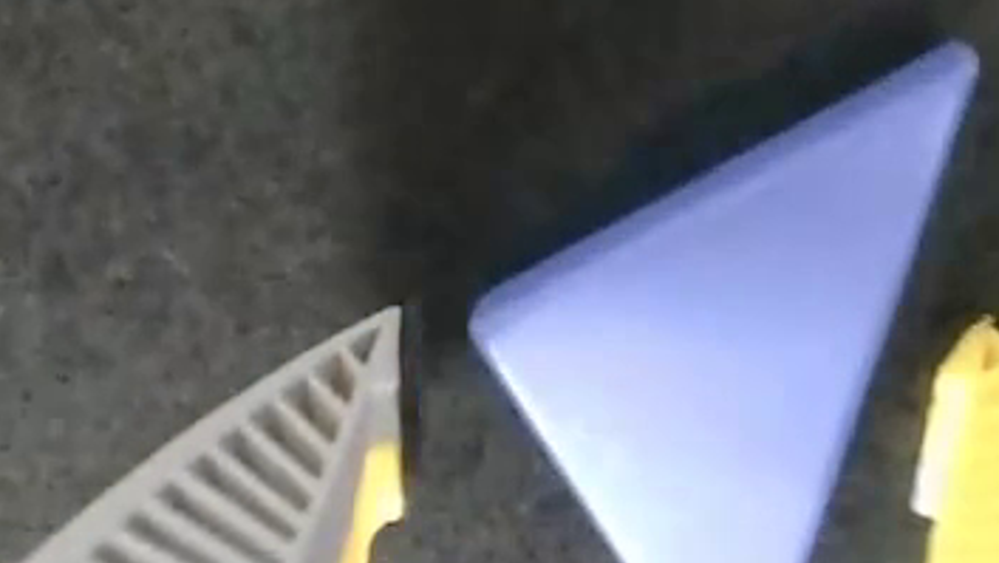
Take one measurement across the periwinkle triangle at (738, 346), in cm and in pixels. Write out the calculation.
Real size: about 3.7 cm
Edge pixels: (497, 263), (868, 392)
Apparent size = sqrt((868 - 497)^2 + (392 - 263)^2) = 393 px
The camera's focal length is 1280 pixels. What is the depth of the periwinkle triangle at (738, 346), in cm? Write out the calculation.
Distance = focal length * real size / apparent size = 1280 * 3.7 / 393 = 12.1 cm
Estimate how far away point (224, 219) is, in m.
0.124
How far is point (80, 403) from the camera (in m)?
0.133
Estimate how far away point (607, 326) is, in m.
0.121
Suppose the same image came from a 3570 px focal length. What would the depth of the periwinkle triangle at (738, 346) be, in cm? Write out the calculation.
Distance = focal length * real size / apparent size = 3570 * 3.7 / 393 = 33.6 cm
